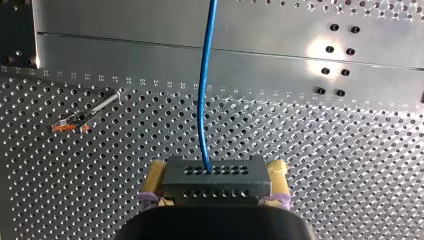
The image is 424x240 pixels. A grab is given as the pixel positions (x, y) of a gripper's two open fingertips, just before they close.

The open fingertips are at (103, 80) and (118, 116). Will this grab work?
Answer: No

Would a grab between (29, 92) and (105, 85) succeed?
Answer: No

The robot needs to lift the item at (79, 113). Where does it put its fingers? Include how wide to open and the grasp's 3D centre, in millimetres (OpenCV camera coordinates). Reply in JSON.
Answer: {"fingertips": [[78, 106], [80, 131]], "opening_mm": 29, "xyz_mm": [-144, -10, 327]}

